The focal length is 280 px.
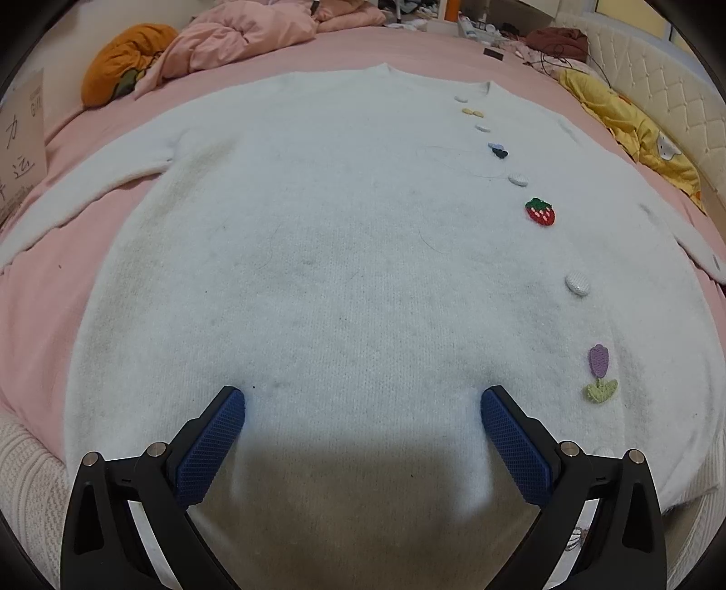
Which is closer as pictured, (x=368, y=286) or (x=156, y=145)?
(x=368, y=286)

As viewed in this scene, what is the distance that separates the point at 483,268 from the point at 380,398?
75mm

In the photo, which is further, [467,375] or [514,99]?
[514,99]

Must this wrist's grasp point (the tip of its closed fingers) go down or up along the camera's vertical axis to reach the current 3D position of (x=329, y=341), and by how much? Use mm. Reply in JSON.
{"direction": "up", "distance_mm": 22}

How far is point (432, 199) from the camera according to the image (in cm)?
14.1

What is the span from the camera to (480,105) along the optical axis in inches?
9.32

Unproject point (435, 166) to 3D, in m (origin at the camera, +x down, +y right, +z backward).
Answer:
(-0.089, 0.046, -0.156)

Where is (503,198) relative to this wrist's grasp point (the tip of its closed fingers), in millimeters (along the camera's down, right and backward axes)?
(-102, 85, -15)

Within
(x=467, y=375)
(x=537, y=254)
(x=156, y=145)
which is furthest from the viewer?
(x=156, y=145)

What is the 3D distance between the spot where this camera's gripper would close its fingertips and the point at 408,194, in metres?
0.100

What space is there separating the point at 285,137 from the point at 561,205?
204 millimetres

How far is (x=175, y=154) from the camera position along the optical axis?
0.171 m

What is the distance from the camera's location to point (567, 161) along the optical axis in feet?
0.652

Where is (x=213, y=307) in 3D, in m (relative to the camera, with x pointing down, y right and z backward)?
(0.000, -0.067, -0.112)

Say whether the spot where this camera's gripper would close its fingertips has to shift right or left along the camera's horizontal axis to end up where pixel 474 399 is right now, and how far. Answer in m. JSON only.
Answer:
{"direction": "right", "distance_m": 0.043}

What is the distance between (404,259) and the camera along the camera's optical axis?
0.125m

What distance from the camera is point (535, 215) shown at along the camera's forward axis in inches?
5.34

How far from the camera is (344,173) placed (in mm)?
148

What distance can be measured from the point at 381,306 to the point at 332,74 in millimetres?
311

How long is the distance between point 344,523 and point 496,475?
0.057 metres

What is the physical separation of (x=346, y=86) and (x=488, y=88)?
8.70 inches

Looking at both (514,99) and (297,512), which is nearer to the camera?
(297,512)

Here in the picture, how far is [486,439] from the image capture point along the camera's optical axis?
89mm

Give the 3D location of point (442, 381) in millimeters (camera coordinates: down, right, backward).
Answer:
(28, 30, -101)

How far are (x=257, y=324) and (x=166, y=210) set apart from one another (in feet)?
0.356

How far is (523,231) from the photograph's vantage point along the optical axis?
0.132 meters

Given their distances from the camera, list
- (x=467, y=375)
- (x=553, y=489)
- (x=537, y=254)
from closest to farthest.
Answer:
(x=553, y=489), (x=467, y=375), (x=537, y=254)
